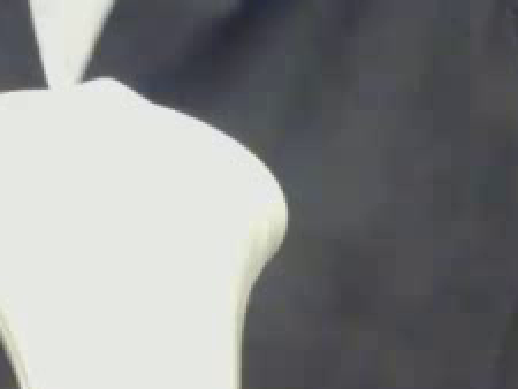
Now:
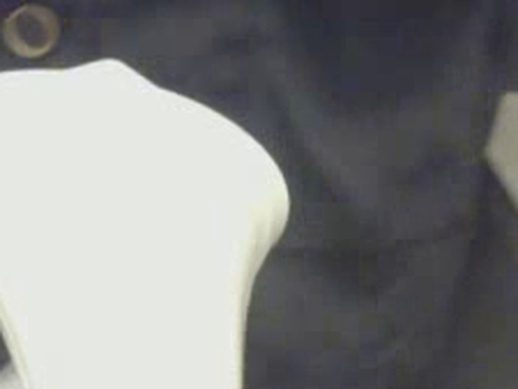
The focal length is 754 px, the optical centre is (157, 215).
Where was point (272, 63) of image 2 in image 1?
out of view
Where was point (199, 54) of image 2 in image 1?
out of view
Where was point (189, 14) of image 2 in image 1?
out of view
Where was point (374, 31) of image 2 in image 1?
out of view
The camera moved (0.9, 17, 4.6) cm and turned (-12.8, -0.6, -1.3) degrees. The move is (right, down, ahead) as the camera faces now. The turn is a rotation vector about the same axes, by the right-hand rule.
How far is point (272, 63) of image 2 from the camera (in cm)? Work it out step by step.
Match in image 1: out of view, so can't triangulate
Estimated depth ≈ 29.8 cm
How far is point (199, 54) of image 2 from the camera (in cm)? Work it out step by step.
Match in image 1: out of view, so can't triangulate
Estimated depth ≈ 29.7 cm
